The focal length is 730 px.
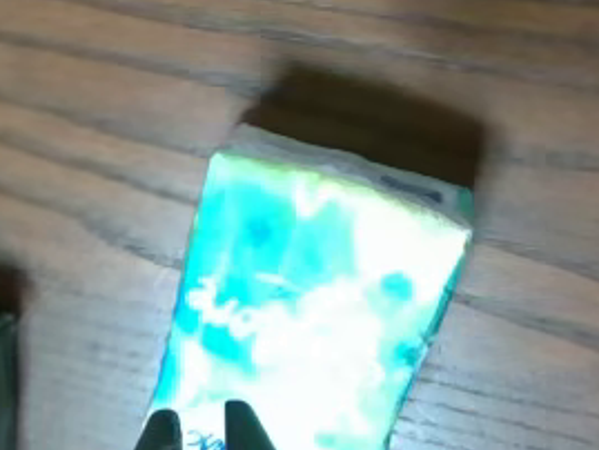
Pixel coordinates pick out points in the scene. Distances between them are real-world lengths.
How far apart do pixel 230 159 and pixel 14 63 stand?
0.234ft

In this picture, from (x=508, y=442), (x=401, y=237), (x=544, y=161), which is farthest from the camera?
(x=508, y=442)

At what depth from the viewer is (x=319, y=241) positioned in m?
0.137

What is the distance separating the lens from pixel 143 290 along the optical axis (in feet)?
0.602

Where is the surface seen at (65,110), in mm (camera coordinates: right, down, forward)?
(-58, -28, 171)

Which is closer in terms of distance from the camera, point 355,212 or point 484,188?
point 355,212

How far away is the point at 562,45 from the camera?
0.148 metres

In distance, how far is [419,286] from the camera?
5.38 inches

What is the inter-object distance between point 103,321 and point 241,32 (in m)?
0.085

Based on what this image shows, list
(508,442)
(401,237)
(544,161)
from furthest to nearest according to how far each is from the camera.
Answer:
(508,442), (544,161), (401,237)

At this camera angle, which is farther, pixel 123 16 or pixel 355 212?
pixel 123 16

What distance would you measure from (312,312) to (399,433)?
5.7cm

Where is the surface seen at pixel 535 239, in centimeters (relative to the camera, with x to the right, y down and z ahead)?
(4.8, 0.3, 16.1)

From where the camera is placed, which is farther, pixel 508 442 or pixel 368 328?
pixel 508 442

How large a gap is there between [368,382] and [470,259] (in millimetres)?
39

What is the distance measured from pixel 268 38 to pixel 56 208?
71mm

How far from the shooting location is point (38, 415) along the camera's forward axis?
0.669 feet

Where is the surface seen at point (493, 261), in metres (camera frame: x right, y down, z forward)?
(0.041, 0.008, 0.164)

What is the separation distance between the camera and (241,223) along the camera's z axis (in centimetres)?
13.9

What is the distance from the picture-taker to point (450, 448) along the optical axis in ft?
0.592

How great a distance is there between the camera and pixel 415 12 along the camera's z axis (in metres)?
0.150

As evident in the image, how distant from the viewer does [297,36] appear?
156 mm

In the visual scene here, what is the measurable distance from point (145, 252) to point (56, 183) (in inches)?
1.15
